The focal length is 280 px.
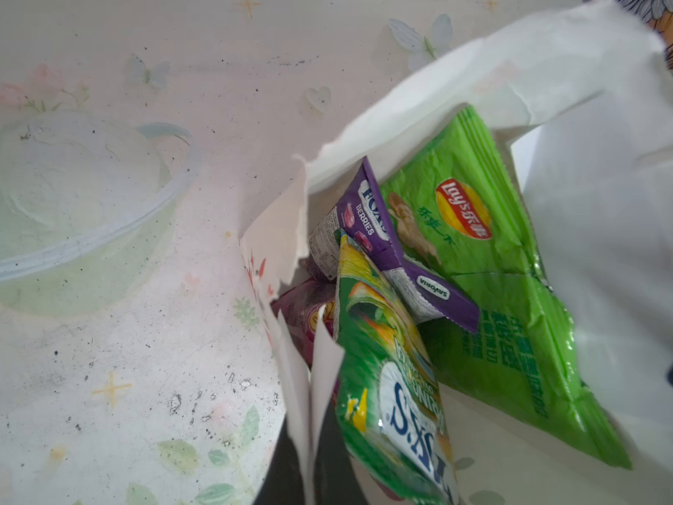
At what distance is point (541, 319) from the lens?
14.2 cm

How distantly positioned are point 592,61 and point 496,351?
0.430 feet

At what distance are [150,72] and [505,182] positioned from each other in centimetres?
36.0

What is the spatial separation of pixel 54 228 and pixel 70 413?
0.544 feet

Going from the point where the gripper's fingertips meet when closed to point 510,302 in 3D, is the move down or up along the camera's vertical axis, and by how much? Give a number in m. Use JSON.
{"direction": "up", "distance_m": 0.024}

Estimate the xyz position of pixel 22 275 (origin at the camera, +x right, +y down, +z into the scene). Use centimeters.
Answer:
(-29.8, 2.0, 24.3)

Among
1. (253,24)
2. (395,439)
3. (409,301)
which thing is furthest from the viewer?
(253,24)

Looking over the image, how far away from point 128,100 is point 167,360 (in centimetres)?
26.2

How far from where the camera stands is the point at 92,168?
10.54 inches

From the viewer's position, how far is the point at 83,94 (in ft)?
0.884

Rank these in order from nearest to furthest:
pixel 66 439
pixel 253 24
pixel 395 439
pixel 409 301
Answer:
pixel 395 439, pixel 409 301, pixel 66 439, pixel 253 24

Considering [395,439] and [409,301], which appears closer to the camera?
[395,439]

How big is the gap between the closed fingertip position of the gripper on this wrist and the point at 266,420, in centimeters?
25.1

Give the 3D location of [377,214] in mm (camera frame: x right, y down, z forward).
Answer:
(21, -19, 150)

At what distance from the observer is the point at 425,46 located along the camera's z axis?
1.349 feet

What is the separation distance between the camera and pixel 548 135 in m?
0.124

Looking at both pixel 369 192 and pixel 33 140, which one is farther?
pixel 33 140

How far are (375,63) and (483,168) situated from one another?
31.7cm

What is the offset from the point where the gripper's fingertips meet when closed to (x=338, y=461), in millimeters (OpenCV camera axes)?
(10, -3, -28)

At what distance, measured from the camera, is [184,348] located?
0.931 ft

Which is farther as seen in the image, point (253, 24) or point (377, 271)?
point (253, 24)

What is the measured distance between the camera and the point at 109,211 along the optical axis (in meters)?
0.270

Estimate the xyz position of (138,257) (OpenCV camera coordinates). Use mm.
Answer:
(-205, 5, 276)

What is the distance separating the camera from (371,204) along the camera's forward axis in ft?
0.495

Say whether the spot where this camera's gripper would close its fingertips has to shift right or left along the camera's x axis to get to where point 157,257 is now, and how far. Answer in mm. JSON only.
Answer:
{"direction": "left", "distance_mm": 178}

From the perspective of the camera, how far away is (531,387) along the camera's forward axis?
156 millimetres

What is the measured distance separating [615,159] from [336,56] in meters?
0.348
